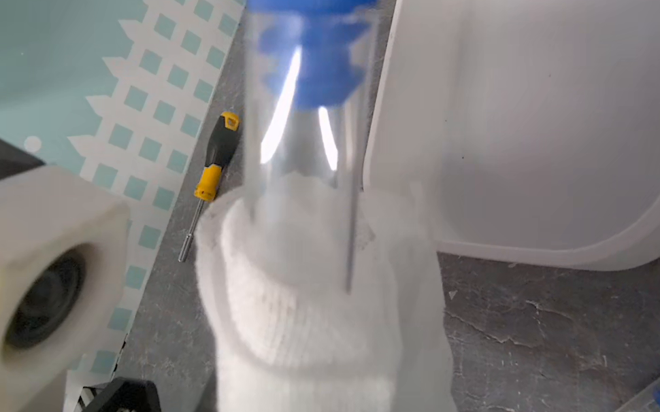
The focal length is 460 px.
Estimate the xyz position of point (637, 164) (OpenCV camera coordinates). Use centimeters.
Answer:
(15.8, -2.3, 25.7)

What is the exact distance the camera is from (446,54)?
0.345m

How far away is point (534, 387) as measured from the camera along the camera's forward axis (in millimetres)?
267

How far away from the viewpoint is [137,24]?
0.651 meters

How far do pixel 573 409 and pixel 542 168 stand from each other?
0.390ft

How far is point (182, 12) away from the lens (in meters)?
0.698

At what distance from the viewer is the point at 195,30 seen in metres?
0.718

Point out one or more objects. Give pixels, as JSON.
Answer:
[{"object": "white cloth", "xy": [294, 340]}]

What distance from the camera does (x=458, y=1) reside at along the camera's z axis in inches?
13.86

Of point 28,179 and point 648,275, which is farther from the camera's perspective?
point 648,275

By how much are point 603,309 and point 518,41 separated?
0.169 m

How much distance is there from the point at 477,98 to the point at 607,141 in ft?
0.291

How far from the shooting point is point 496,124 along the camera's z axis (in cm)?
31.9

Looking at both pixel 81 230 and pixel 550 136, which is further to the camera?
pixel 550 136

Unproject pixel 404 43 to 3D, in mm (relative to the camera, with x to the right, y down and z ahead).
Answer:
(52, -110, 322)

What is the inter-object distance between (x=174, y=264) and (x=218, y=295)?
1.802ft

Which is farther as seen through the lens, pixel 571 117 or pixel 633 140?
pixel 571 117

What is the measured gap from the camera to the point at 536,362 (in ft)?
0.883
